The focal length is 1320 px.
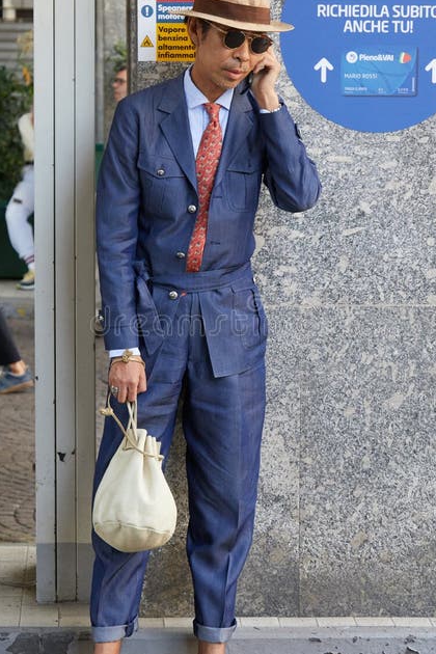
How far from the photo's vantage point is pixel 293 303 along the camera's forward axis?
165 inches

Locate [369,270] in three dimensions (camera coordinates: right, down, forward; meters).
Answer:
(0.48, -0.18, 4.21)

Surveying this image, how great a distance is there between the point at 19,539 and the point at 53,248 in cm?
179

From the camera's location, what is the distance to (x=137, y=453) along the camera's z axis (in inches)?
146

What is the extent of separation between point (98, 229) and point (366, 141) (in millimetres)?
932

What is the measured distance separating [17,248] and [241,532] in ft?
23.1

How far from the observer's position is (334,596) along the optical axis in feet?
14.2

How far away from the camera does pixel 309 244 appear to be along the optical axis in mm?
4180

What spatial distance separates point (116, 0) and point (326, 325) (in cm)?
1194

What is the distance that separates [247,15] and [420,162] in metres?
0.85

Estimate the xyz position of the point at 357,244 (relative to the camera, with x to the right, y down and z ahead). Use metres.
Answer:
(0.44, -0.26, 4.20)

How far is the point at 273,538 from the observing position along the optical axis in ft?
14.0

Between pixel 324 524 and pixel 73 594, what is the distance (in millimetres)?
870

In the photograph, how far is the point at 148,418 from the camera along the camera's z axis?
12.7 ft

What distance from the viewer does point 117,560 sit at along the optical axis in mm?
3870

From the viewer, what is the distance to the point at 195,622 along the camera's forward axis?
4039mm

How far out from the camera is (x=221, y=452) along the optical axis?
12.8 ft

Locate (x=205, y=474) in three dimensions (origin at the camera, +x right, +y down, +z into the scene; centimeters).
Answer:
(-4, 44, 395)
